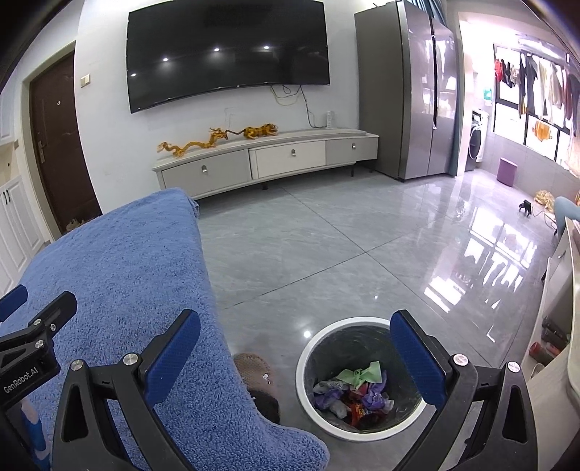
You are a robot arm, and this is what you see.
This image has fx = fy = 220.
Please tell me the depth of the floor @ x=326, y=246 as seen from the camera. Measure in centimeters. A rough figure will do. 106 centimeters
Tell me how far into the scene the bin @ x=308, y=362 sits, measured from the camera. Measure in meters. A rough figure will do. 0.36 meters
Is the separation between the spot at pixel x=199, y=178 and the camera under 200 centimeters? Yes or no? Yes
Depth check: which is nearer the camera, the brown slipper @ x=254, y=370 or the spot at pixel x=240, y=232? The brown slipper @ x=254, y=370
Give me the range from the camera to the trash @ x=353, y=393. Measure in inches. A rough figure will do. 16 inches
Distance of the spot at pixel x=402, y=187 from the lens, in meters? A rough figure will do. 1.67 meters
